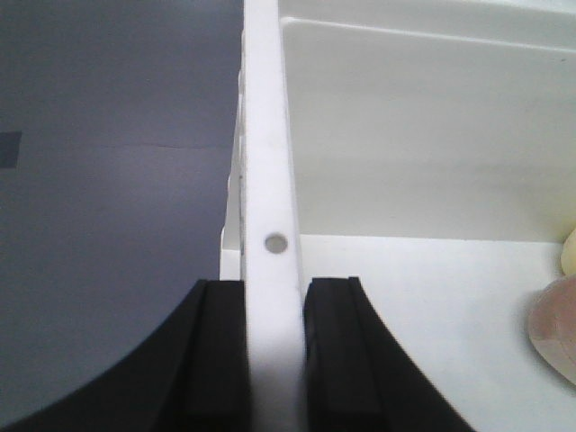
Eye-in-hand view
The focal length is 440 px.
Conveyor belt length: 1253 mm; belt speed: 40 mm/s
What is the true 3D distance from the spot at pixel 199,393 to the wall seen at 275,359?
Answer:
around 2.2 centimeters
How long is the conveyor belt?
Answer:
1253 mm
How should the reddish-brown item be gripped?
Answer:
Gently, around its sides
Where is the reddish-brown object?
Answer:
It is inside the white bin, next to a pale yellow object.
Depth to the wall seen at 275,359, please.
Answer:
around 9.3 centimeters
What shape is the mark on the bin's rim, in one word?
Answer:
Round
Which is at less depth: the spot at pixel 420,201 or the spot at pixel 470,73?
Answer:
the spot at pixel 470,73
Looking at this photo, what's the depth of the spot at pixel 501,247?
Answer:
around 60.8 centimeters
